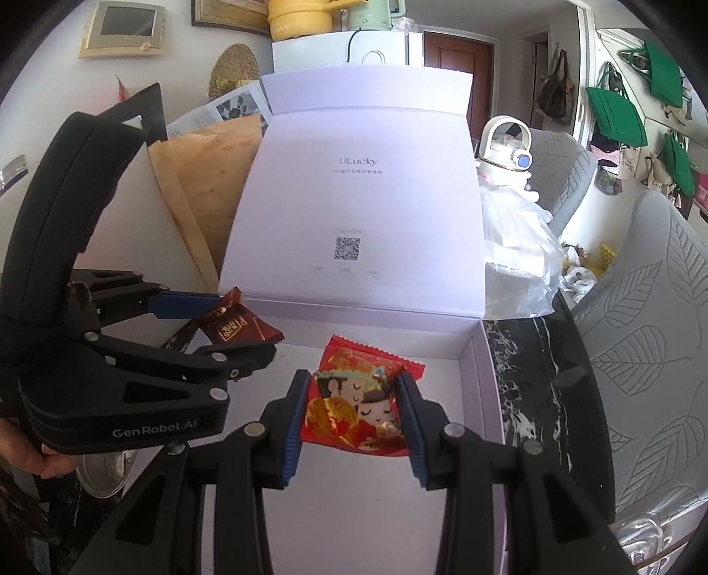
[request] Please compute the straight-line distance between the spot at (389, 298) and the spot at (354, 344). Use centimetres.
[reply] 8.0 cm.
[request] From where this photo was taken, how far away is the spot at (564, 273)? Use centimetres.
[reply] 147.3 cm.
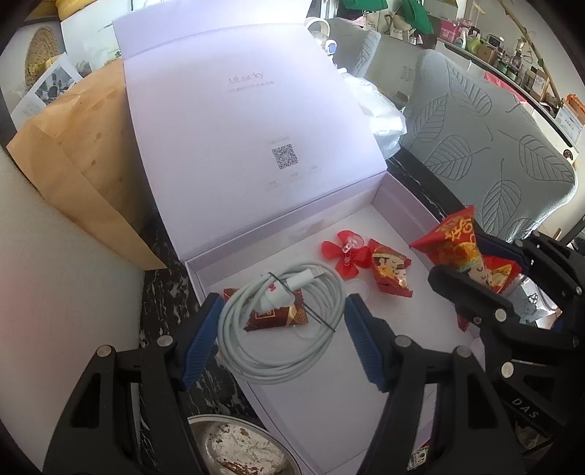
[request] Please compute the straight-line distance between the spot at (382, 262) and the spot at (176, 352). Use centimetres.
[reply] 18.7 cm.
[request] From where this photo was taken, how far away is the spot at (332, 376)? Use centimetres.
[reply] 16.5 cm.
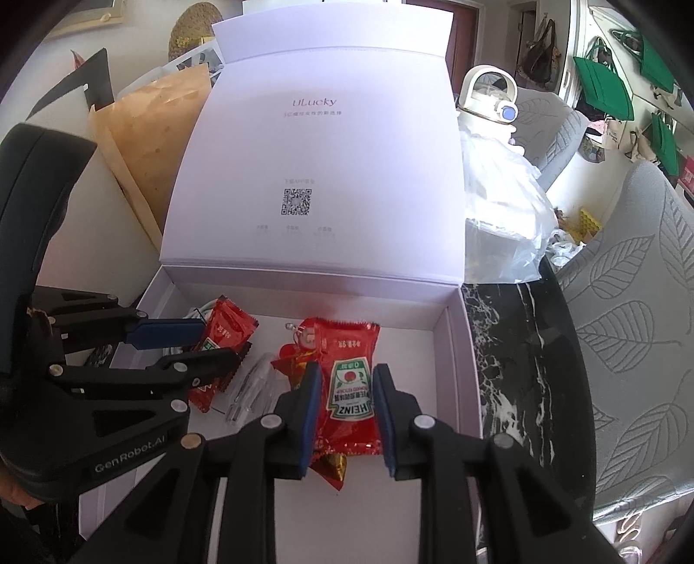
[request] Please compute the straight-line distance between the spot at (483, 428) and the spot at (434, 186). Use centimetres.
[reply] 17.4 cm.
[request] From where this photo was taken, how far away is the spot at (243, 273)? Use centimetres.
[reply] 17.4 cm.
